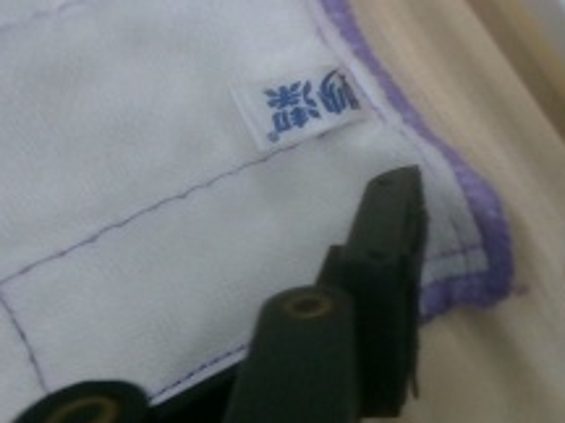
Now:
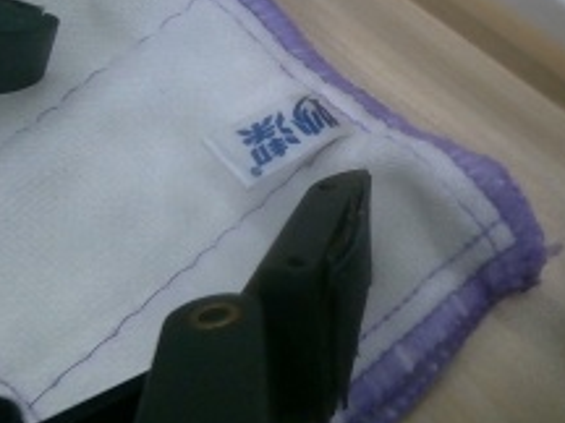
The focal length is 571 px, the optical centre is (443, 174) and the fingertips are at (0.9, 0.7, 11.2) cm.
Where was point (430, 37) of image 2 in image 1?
[464, 33]
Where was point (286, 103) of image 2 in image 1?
[316, 72]
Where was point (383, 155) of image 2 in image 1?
[392, 150]
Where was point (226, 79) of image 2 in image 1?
[261, 28]
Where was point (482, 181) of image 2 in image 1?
[476, 206]
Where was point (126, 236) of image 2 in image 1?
[125, 150]
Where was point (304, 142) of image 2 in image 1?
[324, 118]
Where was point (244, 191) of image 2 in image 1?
[251, 145]
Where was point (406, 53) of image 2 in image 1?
[438, 43]
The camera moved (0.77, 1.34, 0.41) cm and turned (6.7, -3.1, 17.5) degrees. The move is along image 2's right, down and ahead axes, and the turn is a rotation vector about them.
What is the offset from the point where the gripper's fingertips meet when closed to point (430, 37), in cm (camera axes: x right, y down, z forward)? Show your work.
Match in image 1: (464, 33)
Lens distortion: small
Without the rotation = (464, 33) rotated by (-6.7, 3.1, -17.5) degrees = (461, 97)
Parallax in y = 97 - 37 = 60 px
Pixels from centre = 97 - 174 = -77 px
Depth = (focal length · move down - pixels from centre · move ahead) / parallax = (571 · 1.34 - (-77) · 0.41) / 60 = (765.14 - (-31.57)) / 60 = 796.71 / 60 = 13.3 cm
Right of the camera = (x - centre x) · depth / focal length = (430 - 443) · 13.3 / 571 = -0.3 cm
Down from the camera = (y - centre y) · depth / focal length = (37 - 174) · 13.3 / 571 = -3.2 cm
From the fingertips = (right, down, depth) - fingertips = (-0.3, -3.2, 13.3) - (0.9, 0.7, 11.2) = (-1.2, -3.9, 2.1) cm
Is that point where the fingertips would close? no
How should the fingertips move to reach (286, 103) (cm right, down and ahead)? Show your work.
Match in image 1: (316, 72)
Lens distortion: small
Without the rotation = (316, 72) rotated by (-6.7, 3.1, -17.5) degrees = (335, 177)
Parallax in y = 177 - 103 = 74 px
Pixels from centre = 177 - 174 = 3 px
Depth = (focal length · move down - pixels from centre · move ahead) / parallax = (571 · 1.34 - 3 · 0.41) / 74 = (765.14 - 1.23) / 74 = 763.91 / 74 = 10.3 cm
Right of the camera = (x - centre x) · depth / focal length = (286 - 443) · 10.3 / 571 = -2.8 cm
Down from the camera = (y - centre y) · depth / focal length = (103 - 174) · 10.3 / 571 = -1.3 cm
From the fingertips = (right, down, depth) - fingertips = (-2.8, -1.3, 10.3) - (0.9, 0.7, 11.2) = (-3.7, -2.0, -0.9) cm
Is that point where the fingertips would close? no
